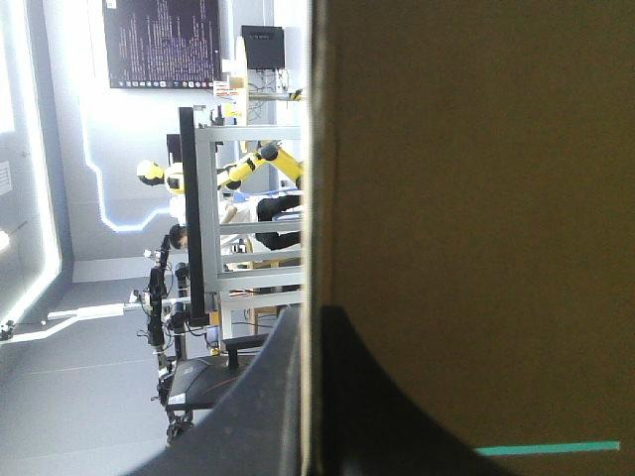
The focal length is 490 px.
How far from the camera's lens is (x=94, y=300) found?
427.2cm

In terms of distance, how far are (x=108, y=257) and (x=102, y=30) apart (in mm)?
2087

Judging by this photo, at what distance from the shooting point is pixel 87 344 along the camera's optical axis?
11.759 ft

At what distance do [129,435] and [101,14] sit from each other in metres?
3.54

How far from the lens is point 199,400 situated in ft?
4.17

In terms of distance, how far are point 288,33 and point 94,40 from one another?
1799mm

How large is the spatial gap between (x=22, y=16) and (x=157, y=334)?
3547 mm

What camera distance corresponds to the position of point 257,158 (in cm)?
295.1

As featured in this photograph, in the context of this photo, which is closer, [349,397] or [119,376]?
[349,397]

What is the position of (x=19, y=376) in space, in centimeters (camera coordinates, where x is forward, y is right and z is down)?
(325.5, -193.1, 107.0)

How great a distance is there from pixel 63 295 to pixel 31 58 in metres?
2.05

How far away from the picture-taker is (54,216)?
4.44 meters

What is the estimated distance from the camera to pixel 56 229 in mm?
4393

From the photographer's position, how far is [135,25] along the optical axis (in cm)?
446.2

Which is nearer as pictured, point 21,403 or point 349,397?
point 349,397

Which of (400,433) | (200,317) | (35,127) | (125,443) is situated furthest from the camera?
(35,127)

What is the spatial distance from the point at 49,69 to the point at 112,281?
6.479 feet

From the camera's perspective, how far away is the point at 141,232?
4.75m

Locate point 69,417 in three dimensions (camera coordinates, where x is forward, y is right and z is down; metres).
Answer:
(2.891, -1.420, 1.194)

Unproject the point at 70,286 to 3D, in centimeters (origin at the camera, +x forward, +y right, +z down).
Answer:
(455.5, -223.2, 66.8)

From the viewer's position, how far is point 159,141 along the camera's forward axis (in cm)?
465.0

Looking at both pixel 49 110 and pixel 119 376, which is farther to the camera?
pixel 49 110

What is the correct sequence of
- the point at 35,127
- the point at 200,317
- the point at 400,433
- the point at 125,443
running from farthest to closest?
the point at 35,127
the point at 125,443
the point at 200,317
the point at 400,433
